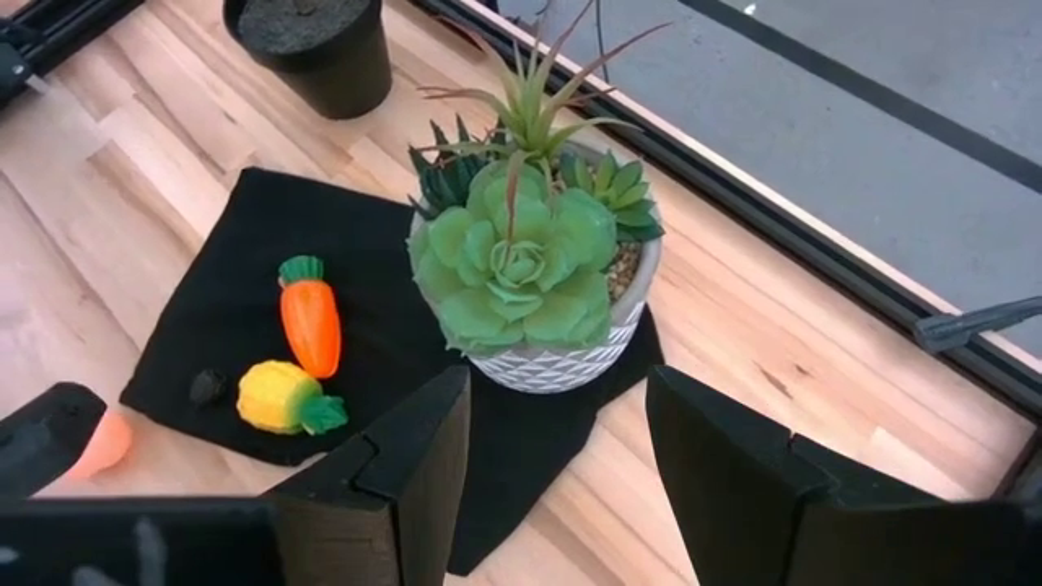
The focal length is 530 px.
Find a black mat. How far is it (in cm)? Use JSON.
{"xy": [214, 310], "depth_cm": 41.9}
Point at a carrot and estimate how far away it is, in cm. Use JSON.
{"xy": [311, 327], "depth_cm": 37.7}
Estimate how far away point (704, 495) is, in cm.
8.3
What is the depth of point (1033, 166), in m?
1.32
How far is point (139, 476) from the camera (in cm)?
38.3
